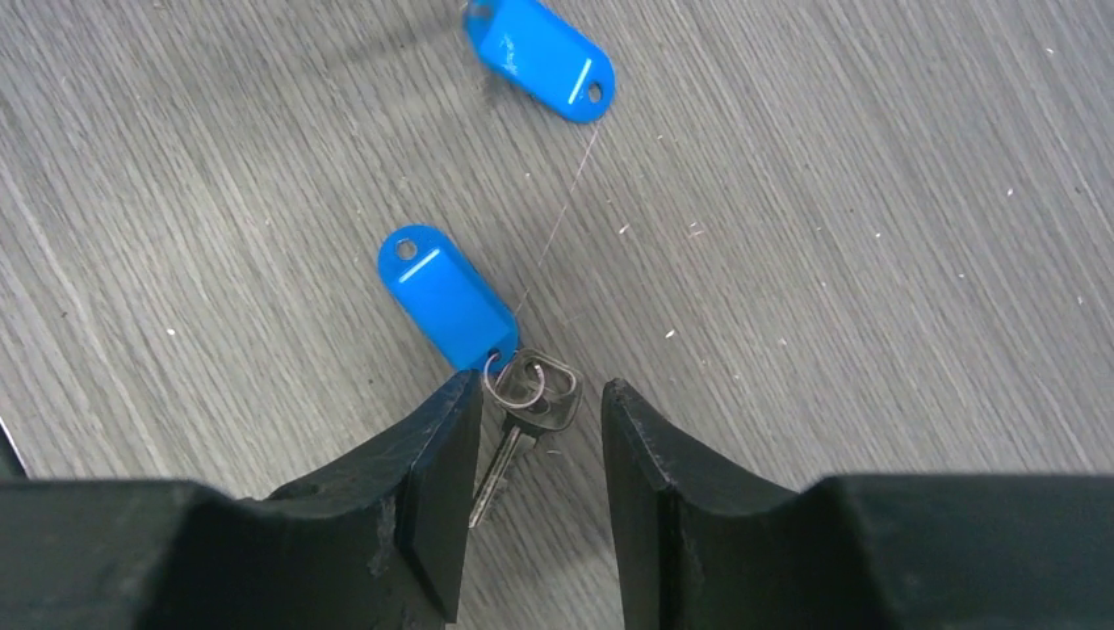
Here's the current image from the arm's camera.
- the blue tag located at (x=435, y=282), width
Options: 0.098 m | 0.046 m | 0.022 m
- 0.022 m
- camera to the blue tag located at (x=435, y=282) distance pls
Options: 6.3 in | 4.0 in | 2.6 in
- 6.3 in
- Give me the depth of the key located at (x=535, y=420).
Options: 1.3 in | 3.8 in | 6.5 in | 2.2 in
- 6.5 in
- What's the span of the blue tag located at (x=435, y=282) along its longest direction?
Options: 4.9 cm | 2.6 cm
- 4.9 cm
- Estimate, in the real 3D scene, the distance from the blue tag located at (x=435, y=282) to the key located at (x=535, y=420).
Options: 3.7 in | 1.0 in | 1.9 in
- 1.9 in
